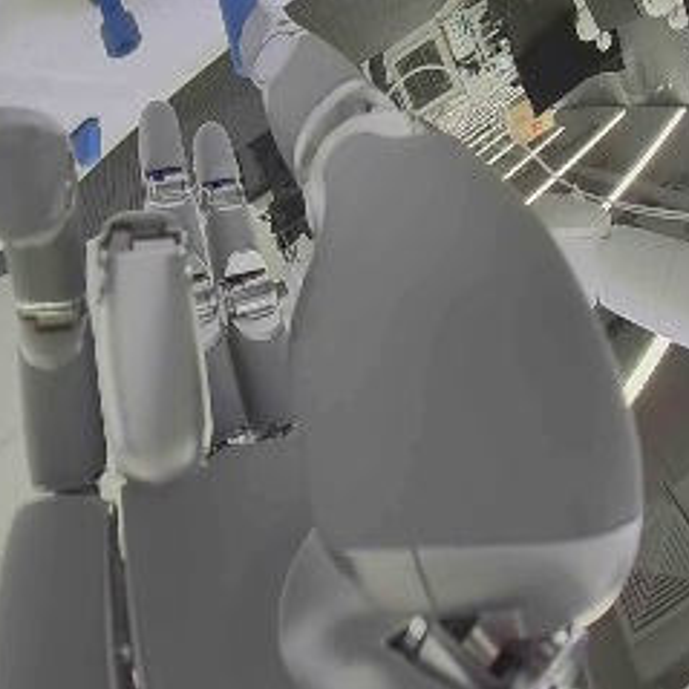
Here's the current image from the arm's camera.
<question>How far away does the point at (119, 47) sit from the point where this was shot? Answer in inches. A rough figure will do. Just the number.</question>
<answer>4</answer>
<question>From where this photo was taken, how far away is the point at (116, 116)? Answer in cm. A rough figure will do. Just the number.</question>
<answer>20</answer>
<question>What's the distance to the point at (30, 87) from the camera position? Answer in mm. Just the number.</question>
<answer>113</answer>
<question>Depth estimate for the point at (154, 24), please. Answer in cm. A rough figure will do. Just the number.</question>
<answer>13</answer>
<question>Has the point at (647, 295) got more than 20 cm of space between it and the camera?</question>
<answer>yes</answer>
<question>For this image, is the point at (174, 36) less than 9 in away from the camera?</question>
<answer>yes</answer>
